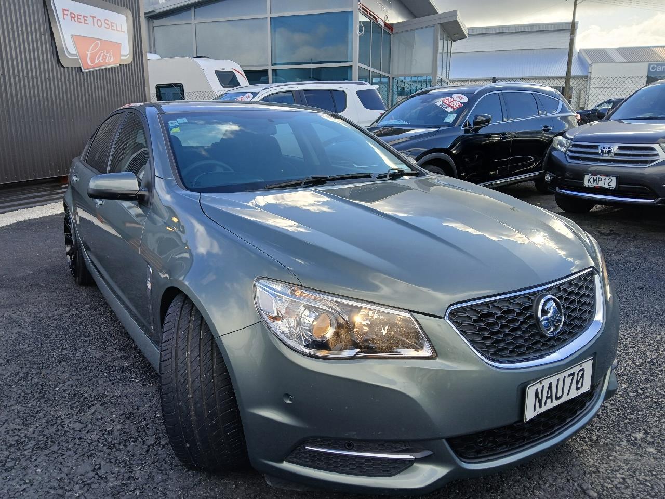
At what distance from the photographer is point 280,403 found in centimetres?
157

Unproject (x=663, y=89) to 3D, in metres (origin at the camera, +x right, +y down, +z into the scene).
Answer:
(3.82, -1.85, 6.15)

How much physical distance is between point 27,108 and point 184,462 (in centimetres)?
811

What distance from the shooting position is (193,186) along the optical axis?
2381 mm

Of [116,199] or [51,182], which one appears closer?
[116,199]

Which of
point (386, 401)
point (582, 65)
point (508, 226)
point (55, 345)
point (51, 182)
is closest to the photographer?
point (386, 401)

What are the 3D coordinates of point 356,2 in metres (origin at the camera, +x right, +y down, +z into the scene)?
(0.79, -8.06, 17.39)

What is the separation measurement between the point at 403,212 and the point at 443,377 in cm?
87

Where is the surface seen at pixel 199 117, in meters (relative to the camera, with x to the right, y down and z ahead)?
(-0.71, -0.71, 2.87)

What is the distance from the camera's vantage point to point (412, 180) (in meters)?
2.87

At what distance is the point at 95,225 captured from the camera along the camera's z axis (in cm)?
321

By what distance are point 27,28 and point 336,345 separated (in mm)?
8769

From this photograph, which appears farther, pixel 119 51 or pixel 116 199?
pixel 119 51

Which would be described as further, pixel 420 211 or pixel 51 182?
pixel 51 182

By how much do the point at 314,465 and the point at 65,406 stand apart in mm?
1448

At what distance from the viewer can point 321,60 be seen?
1820cm

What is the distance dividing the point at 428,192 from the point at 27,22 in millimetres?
8072

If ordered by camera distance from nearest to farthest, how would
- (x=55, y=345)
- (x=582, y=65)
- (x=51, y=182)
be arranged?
1. (x=55, y=345)
2. (x=51, y=182)
3. (x=582, y=65)

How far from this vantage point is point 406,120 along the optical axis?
691 centimetres

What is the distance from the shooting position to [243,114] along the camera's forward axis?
9.87 ft

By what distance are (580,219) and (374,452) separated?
213 inches

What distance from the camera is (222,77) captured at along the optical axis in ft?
44.6

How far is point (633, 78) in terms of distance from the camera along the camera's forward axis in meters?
35.8
